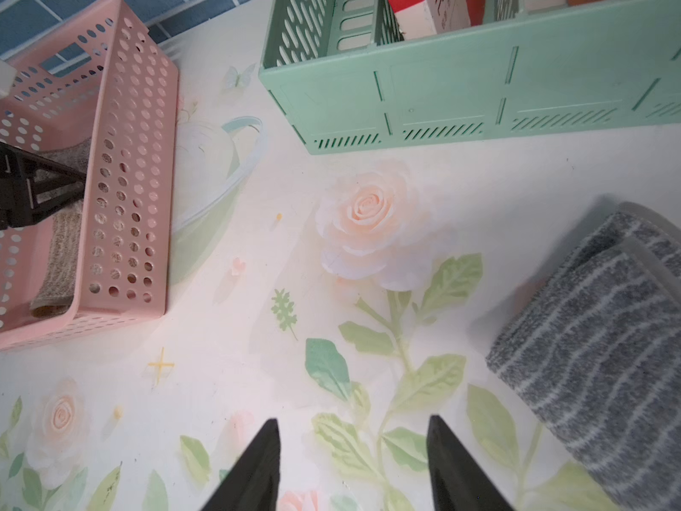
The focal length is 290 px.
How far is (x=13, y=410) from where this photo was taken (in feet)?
1.098

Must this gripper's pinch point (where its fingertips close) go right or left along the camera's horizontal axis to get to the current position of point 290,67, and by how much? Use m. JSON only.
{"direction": "left", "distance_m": 0.035}

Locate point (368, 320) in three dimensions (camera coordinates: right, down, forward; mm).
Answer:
(23, 49, 228)

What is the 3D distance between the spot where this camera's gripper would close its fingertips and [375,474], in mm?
141

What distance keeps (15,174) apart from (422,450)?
432mm

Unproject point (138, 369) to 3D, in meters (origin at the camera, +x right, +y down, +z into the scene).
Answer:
(-0.205, 0.108, 0.289)

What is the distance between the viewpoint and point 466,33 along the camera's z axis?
0.163 metres

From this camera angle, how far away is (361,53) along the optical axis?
18.2 cm

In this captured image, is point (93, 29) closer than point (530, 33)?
No

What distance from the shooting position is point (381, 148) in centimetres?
26.3

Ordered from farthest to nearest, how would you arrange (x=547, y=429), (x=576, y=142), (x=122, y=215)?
(x=122, y=215) → (x=576, y=142) → (x=547, y=429)

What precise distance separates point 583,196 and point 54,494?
536mm

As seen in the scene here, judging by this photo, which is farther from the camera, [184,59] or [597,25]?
[184,59]

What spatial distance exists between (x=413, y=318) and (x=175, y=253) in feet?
0.831

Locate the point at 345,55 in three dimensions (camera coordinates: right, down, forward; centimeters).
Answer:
(0.4, -11.9, 18.6)

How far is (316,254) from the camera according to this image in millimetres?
257

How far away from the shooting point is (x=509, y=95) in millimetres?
194

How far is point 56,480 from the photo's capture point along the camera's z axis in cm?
28.9

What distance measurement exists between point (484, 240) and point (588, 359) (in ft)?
0.299

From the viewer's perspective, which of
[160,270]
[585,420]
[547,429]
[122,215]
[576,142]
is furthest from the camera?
[160,270]

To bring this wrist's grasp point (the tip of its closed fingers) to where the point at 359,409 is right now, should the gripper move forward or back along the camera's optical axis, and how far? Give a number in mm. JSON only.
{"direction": "forward", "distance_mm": 119}

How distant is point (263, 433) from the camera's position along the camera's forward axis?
84mm

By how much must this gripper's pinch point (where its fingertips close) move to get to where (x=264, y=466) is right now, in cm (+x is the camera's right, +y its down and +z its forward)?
(-2.2, 0.0, -1.9)

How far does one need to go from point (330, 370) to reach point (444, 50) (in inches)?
8.60

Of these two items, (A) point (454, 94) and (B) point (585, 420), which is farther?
(A) point (454, 94)

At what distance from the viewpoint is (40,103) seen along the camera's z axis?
15.58 inches

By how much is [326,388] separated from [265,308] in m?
0.085
